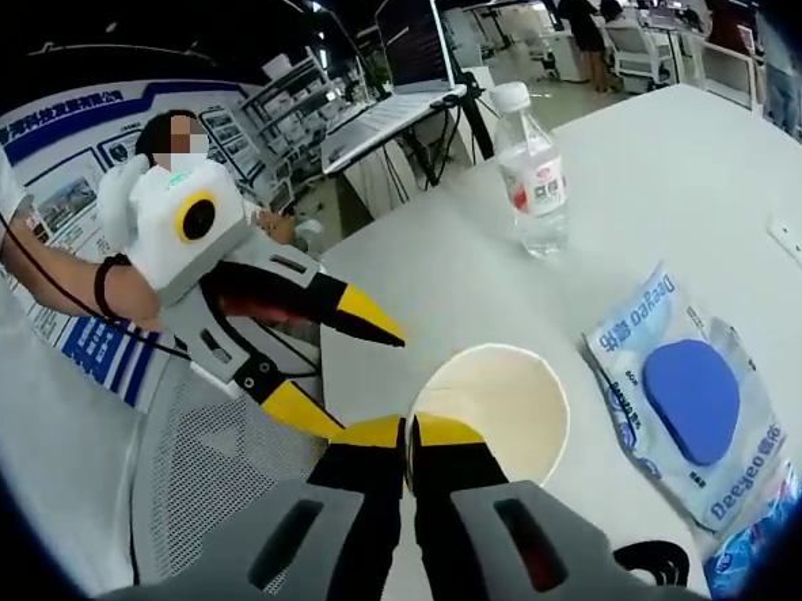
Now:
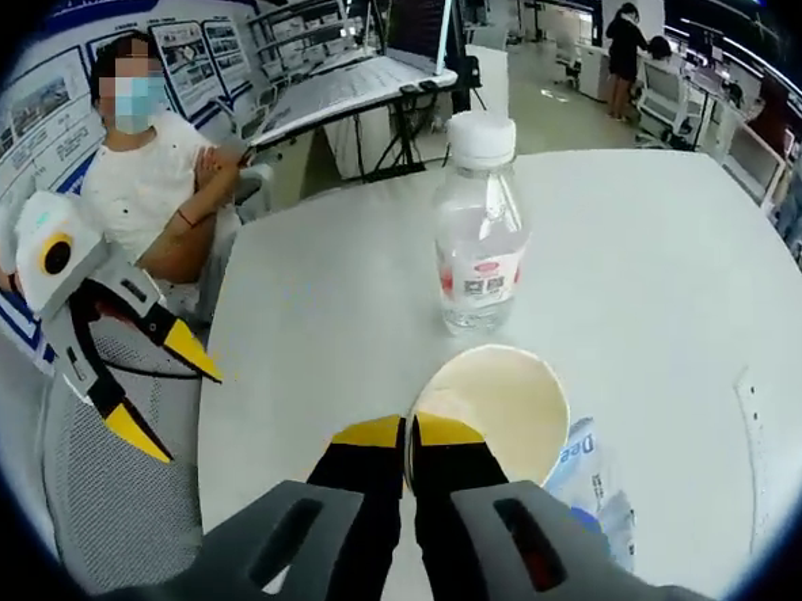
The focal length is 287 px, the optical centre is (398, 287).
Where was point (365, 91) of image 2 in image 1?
[404, 114]
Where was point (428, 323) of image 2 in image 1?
[515, 258]
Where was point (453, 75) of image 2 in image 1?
[463, 87]
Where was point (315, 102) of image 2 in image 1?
[364, 134]
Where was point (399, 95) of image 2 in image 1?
[432, 111]
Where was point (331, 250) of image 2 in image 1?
[415, 241]
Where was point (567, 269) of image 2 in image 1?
[600, 195]
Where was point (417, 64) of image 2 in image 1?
[430, 88]
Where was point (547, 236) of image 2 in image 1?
[576, 180]
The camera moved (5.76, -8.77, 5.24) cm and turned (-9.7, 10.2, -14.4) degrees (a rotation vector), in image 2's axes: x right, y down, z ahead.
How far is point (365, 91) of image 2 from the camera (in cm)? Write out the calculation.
Same point in image 1: (404, 114)
Lens distortion: too large to triangulate
Estimated depth: about 28.2 cm
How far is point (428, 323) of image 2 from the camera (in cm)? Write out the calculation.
Same point in image 1: (515, 258)
Lens distortion: small
With the camera's turn undone = (515, 258) rotated by (9.7, -10.2, 14.4) degrees = (471, 234)
Parallax in y = 234 - 323 = -89 px
Pixels from centre = 234 - 287 = -53 px
Depth = (focal length * move down - pixels from centre * move ahead) / parallax = (287 * (-8.77) - (-53) * 5.24) / (-89) = (-2516.99 - (-277.72)) / (-89) = -2239.27 / (-89) = 25.2 cm
